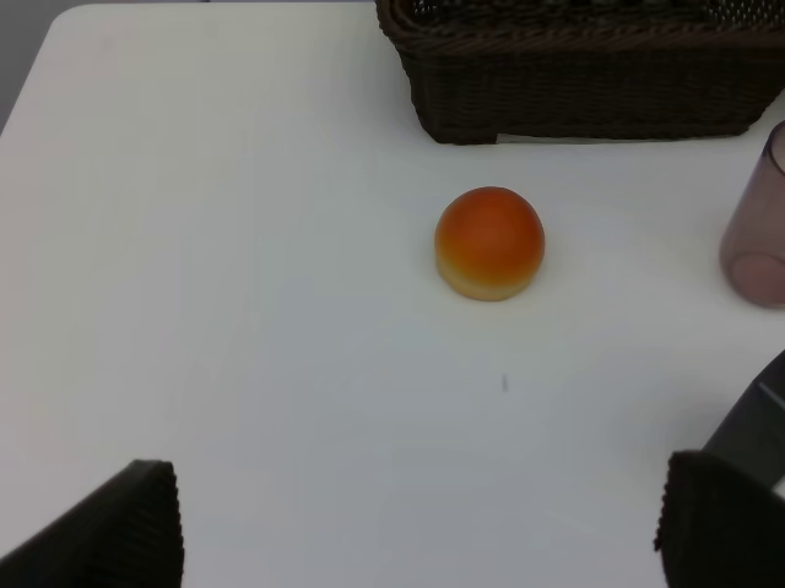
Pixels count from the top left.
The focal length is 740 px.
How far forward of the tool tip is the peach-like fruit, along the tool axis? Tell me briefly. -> That'd be 11.8 inches.
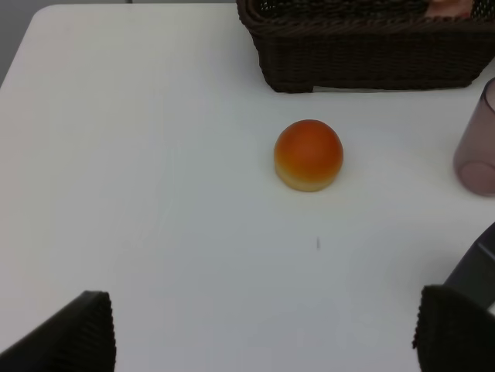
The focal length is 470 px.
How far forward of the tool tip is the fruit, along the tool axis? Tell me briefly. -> That'd be 11.8 inches.
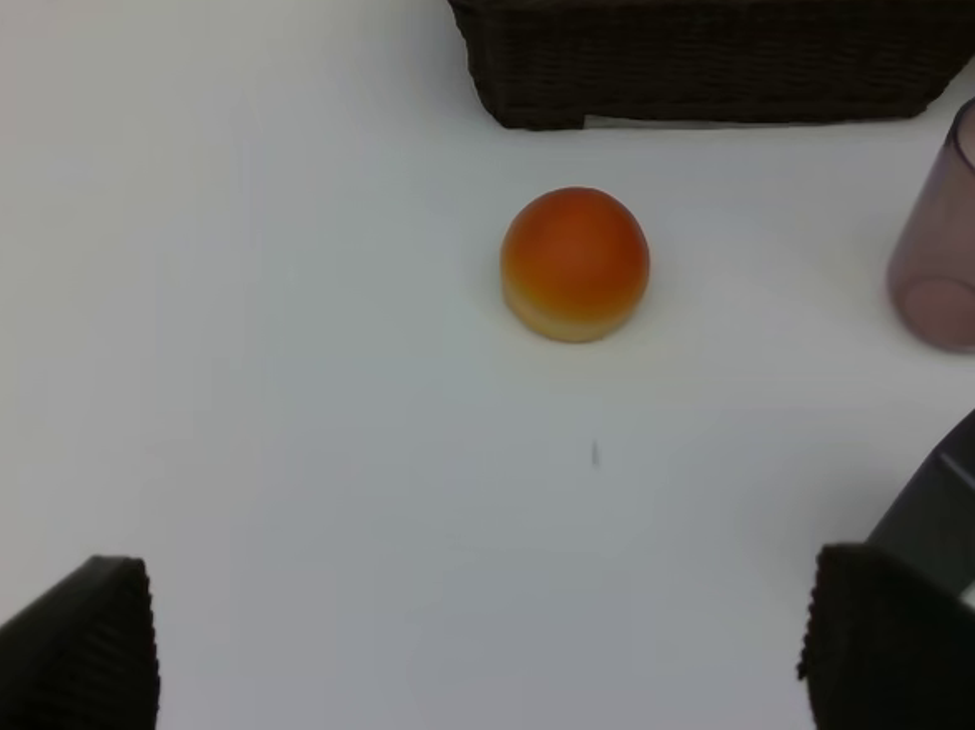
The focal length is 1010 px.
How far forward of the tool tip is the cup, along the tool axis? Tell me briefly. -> That'd be 11.4 inches.
